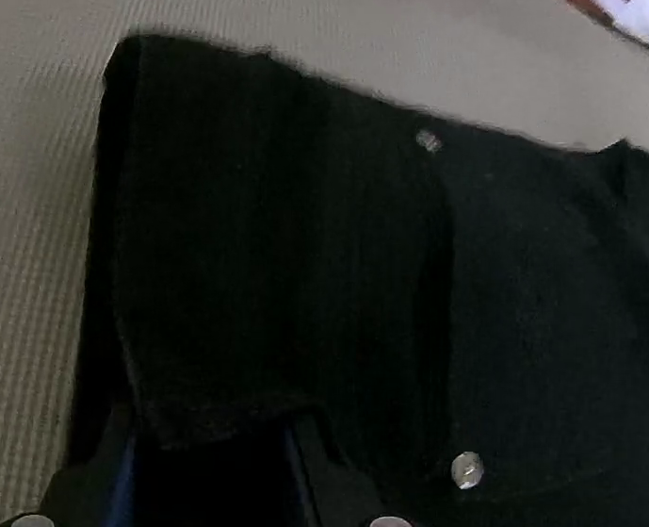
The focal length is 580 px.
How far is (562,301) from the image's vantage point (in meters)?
0.20

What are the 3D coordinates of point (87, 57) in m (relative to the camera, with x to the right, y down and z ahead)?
(-0.090, -0.081, 0.202)

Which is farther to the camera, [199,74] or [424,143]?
[424,143]

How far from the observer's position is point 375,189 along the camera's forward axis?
175mm

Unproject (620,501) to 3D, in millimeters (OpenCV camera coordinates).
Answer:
(108, 81, 173)

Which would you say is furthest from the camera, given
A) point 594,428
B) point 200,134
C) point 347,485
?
point 594,428

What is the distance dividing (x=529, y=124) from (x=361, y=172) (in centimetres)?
18.1

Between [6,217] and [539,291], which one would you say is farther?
[539,291]

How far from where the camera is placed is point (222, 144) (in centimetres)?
14.9

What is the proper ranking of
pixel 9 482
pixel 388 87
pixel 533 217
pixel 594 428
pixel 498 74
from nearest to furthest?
pixel 9 482, pixel 594 428, pixel 533 217, pixel 388 87, pixel 498 74

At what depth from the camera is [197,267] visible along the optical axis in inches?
5.15

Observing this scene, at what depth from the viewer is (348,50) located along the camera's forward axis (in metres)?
0.27

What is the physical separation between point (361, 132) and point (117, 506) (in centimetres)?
14.0

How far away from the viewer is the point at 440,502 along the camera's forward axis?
0.14m

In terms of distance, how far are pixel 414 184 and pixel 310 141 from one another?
38mm

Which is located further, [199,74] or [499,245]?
[499,245]

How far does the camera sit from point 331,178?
0.549ft

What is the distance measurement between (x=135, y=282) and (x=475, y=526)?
108mm

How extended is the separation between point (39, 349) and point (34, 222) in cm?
4.2

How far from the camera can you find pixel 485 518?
14.3 cm

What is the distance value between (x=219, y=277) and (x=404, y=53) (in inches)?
8.30

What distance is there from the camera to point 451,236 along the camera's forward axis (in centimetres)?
17.8

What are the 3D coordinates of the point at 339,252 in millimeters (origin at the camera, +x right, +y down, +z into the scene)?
(4, -3, 155)
